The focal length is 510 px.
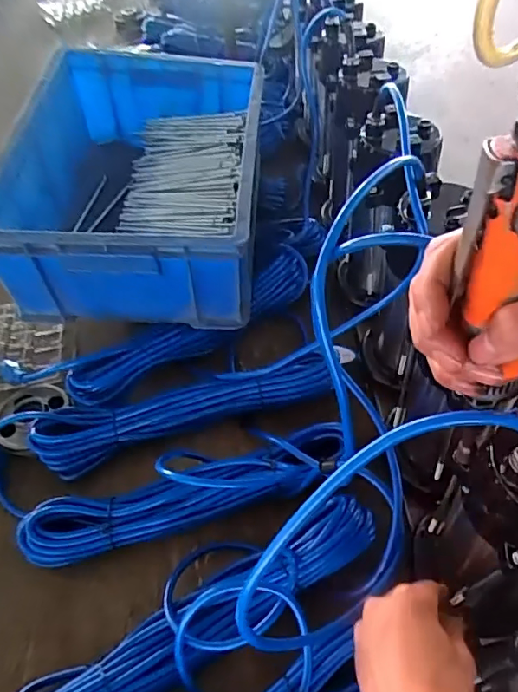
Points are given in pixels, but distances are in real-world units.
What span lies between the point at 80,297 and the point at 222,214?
0.210 metres

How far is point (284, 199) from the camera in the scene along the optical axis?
865 millimetres

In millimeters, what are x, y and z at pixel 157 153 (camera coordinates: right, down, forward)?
(-154, -294, 820)

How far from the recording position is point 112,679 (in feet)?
1.342

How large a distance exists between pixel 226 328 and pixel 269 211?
0.923 feet

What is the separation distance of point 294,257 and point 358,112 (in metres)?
0.198

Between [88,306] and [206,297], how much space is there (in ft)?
0.485

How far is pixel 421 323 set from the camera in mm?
242

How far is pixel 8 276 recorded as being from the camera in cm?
61.0

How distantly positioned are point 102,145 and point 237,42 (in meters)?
0.548

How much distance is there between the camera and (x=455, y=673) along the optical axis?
0.290m

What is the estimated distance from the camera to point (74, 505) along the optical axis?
0.512m

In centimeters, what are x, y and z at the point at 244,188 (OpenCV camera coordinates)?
(-1.5, -18.3, 61.4)

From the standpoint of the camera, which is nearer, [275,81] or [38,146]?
[38,146]

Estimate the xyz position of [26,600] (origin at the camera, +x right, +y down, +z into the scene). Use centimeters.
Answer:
(-22.3, 24.6, 49.7)

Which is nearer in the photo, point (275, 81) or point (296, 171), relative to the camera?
point (296, 171)

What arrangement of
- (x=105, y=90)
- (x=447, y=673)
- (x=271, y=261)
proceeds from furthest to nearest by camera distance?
(x=105, y=90), (x=271, y=261), (x=447, y=673)

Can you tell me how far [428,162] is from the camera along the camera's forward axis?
556 mm

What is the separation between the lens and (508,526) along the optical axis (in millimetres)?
304

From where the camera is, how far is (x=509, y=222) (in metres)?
0.205

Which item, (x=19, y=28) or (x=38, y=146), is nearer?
(x=38, y=146)

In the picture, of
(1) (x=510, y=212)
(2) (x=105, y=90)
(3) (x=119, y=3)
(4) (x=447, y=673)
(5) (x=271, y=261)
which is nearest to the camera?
(1) (x=510, y=212)

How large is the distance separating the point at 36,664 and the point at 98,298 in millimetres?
383
